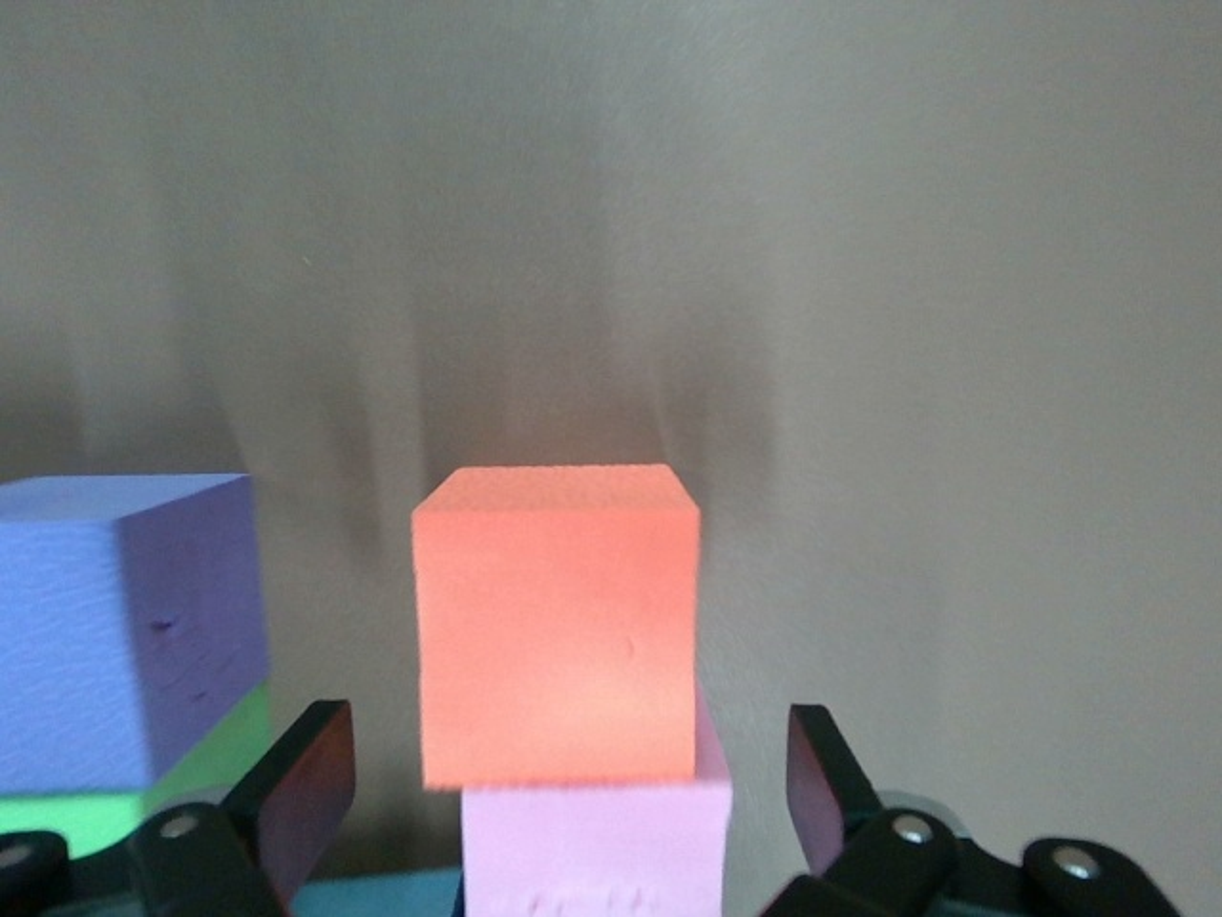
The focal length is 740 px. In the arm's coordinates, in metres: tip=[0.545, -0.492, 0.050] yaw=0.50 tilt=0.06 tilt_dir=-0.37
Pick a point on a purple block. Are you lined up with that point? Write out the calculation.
Purple block: pixel (134, 644)
Spot straight below the gripper: (570, 746)
Gap right in the image: about -0.093 m
Gap up in the image: about 0.027 m
Image right, in the arm's axes = (cos(yaw), sin(yaw)) = (cos(0.50), sin(0.50)) = (0.878, 0.479)
Image up, in the arm's axes = (-sin(yaw), cos(yaw)) = (-0.479, 0.878)
Move = gap right * image right + gap up * image up = -0.093 * (0.878, 0.479) + 0.027 * (-0.479, 0.878) = (-0.095, -0.021) m
Goal = tip + move = (0.545, -0.492) + (-0.095, -0.021) = (0.450, -0.513) m
Length of the move = sqrt((-0.095)^2 + (-0.021)^2) = 0.097 m
Lined up (within 0.02 m)? 0.097 >= 0.02, so no
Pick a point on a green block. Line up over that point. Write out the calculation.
Green block: pixel (90, 820)
Spot straight below the gripper: (570, 746)
Gap right in the image: about -0.103 m
Gap up in the image: about -0.011 m
Image right, in the arm's axes = (cos(yaw), sin(yaw)) = (cos(0.50), sin(0.50)) = (0.878, 0.479)
Image up, in the arm's axes = (-sin(yaw), cos(yaw)) = (-0.479, 0.878)
Move = gap right * image right + gap up * image up = -0.103 * (0.878, 0.479) + (-0.011) * (-0.479, 0.878) = (-0.085, -0.059) m
Goal = tip + move = (0.545, -0.492) + (-0.085, -0.059) = (0.460, -0.551) m
Length of the move = sqrt((-0.085)^2 + (-0.059)^2) = 0.103 m
Lined up already (within 0.02 m)? 0.103 >= 0.02, so no
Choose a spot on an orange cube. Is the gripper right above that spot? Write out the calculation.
Orange cube: pixel (554, 572)
Spot straight below the gripper: (570, 746)
Gap right in the image: about -0.002 m
Gap up in the image: about 0.047 m
Image right, in the arm's axes = (cos(yaw), sin(yaw)) = (cos(0.50), sin(0.50)) = (0.878, 0.479)
Image up, in the arm's axes = (-sin(yaw), cos(yaw)) = (-0.479, 0.878)
Move = gap right * image right + gap up * image up = -0.002 * (0.878, 0.479) + 0.047 * (-0.479, 0.878) = (-0.024, 0.040) m
Goal = tip + move = (0.545, -0.492) + (-0.024, 0.040) = (0.521, -0.452) m
Length of the move = sqrt((-0.024)^2 + 0.040^2) = 0.047 m
Lined up (within 0.02 m)? 0.047 >= 0.02, so no
